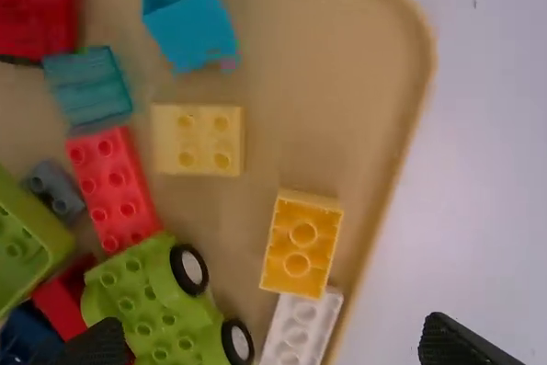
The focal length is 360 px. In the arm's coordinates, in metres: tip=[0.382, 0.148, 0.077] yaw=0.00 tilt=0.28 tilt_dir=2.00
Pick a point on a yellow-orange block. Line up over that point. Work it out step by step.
Yellow-orange block: pixel (301, 242)
Going straight down, the gripper lands at: (294, 244)
Gap right in the picture ≈ 0.003 m
Gap up in the picture ≈ 0.001 m
Picture right, in the arm's axes = (cos(yaw), sin(yaw)) = (cos(0.00), sin(0.00)) = (1.000, 0.000)
Picture up, in the arm's axes = (-sin(yaw), cos(yaw)) = (0.000, 1.000)
Move = gap right × picture right + gap up × picture up = 0.003 × (1.000, 0.000) + 0.001 × (0.000, 1.000) = (0.003, 0.001) m
New position = tip + move = (0.382, 0.148) + (0.003, 0.001) = (0.385, 0.149) m
Distance to move = √(0.003² + 0.001²) = 0.003 m
Already lined up (within 0.02 m)? 0.003 < 0.02, so yes
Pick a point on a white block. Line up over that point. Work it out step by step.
White block: pixel (301, 340)
Going straight down, the gripper lands at: (294, 244)
Gap right in the picture ≈ 0.003 m
Gap up in the picture ≈ -0.060 m
Picture right, in the arm's axes = (cos(yaw), sin(yaw)) = (cos(0.00), sin(0.00)) = (1.000, 0.000)
Picture up, in the arm's axes = (-sin(yaw), cos(yaw)) = (0.000, 1.000)
Move = gap right × picture right + gap up × picture up = 0.003 × (1.000, 0.000) + (-0.060) × (0.000, 1.000) = (0.003, -0.060) m
New position = tip + move = (0.382, 0.148) + (0.003, -0.060) = (0.385, 0.088) m
Distance to move = √(0.003² + (-0.060)²) = 0.060 m
Already lined up (within 0.02 m)? 0.060 ≥ 0.02, so no
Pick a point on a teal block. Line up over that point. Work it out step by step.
Teal block: pixel (88, 85)
Going straight down, the gripper lands at: (294, 244)
Gap right in the picture ≈ -0.095 m
Gap up in the picture ≈ 0.074 m
Picture right, in the arm's axes = (cos(yaw), sin(yaw)) = (cos(0.00), sin(0.00)) = (1.000, 0.000)
Picture up, in the arm's axes = (-sin(yaw), cos(yaw)) = (0.000, 1.000)
Move = gap right × picture right + gap up × picture up = -0.095 × (1.000, 0.000) + 0.074 × (0.000, 1.000) = (-0.095, 0.074) m
New position = tip + move = (0.382, 0.148) + (-0.095, 0.074) = (0.287, 0.222) m
Distance to move = √((-0.095)² + 0.074²) = 0.120 m
Already lined up (within 0.02 m)? 0.120 ≥ 0.02, so no
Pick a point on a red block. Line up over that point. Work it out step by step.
Red block: pixel (113, 188)
Going straight down, the gripper lands at: (294, 244)
Gap right in the picture ≈ -0.093 m
Gap up in the picture ≈ 0.025 m
Picture right, in the arm's axes = (cos(yaw), sin(yaw)) = (cos(0.00), sin(0.00)) = (1.000, 0.000)
Picture up, in the arm's axes = (-sin(yaw), cos(yaw)) = (0.000, 1.000)
Move = gap right × picture right + gap up × picture up = -0.093 × (1.000, 0.000) + 0.025 × (0.000, 1.000) = (-0.093, 0.025) m
New position = tip + move = (0.382, 0.148) + (-0.093, 0.025) = (0.289, 0.173) m
Distance to move = √((-0.093)² + 0.025²) = 0.096 m
Already lined up (within 0.02 m)? 0.096 ≥ 0.02, so no
